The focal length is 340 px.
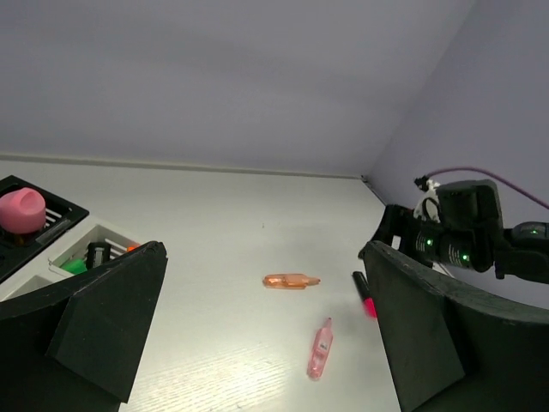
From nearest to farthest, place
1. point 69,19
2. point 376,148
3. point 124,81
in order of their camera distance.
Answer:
point 69,19, point 124,81, point 376,148

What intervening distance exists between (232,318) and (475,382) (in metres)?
0.483

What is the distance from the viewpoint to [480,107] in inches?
32.60

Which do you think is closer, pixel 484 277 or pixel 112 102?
pixel 112 102

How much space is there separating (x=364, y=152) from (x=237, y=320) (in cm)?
72.7

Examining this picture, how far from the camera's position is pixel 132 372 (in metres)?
0.118

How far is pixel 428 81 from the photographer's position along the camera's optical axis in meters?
0.949

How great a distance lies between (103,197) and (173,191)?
0.444 feet

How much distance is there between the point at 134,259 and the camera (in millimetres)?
120

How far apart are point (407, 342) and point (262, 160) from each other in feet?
2.728

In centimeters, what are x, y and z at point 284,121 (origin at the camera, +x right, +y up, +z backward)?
(1.9, 22.7, -85.3)

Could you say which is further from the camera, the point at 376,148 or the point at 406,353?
the point at 376,148

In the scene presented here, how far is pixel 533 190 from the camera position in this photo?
2.420ft

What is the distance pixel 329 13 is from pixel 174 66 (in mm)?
345

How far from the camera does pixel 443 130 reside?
0.913 meters

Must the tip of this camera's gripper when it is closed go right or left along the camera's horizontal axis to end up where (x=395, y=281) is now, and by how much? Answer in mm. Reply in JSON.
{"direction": "right", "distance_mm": 46}

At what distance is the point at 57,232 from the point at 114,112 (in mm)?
383

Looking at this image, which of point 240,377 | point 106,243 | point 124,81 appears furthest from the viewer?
point 124,81

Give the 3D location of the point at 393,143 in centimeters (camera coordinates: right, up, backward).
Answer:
(36.7, 21.1, -105.5)

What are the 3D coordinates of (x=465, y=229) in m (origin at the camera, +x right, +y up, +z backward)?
(0.247, -0.025, -0.437)

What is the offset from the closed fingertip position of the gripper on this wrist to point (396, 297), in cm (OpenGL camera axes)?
(4.6, -1.3, 3.7)

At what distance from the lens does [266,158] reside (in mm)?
912

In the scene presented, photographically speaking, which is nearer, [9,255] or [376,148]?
[9,255]

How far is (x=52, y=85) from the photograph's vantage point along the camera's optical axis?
59.3cm

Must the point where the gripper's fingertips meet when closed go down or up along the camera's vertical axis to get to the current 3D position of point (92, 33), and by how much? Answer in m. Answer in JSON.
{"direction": "up", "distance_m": 0.318}

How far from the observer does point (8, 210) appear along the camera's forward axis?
341 millimetres

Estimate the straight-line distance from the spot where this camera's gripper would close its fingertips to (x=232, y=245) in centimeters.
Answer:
50.0
